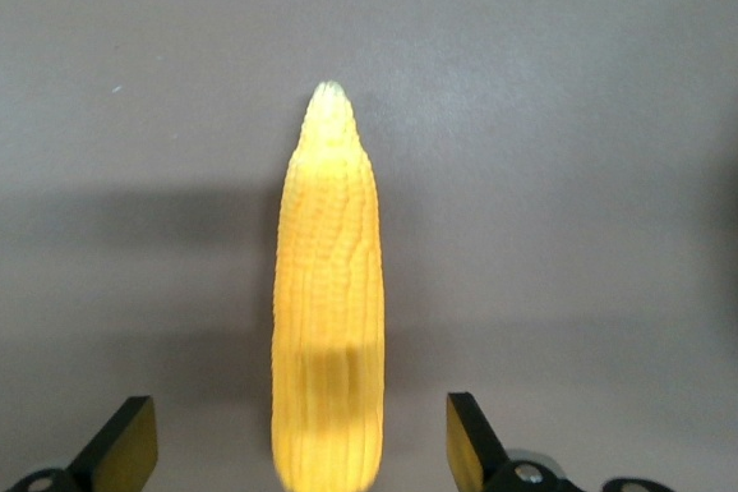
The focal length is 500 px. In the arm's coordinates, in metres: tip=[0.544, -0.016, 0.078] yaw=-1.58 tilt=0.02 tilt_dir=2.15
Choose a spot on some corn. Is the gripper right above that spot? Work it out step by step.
Corn: at (328, 322)
Where the gripper would land: (308, 359)
Error right in the image ≈ 0.009 m
Error up in the image ≈ 0.015 m
Image right, in the arm's axes = (cos(yaw), sin(yaw)) = (cos(-1.58), sin(-1.58)) = (-0.009, -1.000)
Image up, in the arm's axes = (-sin(yaw), cos(yaw)) = (1.000, -0.009)
Move = error right × image right + error up × image up = 0.009 × (-0.009, -1.000) + 0.015 × (1.000, -0.009) = (0.015, -0.009) m
Target = tip + move = (0.544, -0.016) + (0.015, -0.009) = (0.559, -0.025) m
Distance to move = √(0.015² + (-0.009)²) = 0.017 m
Lined up (within 0.02 m)? 0.017 < 0.02, so yes
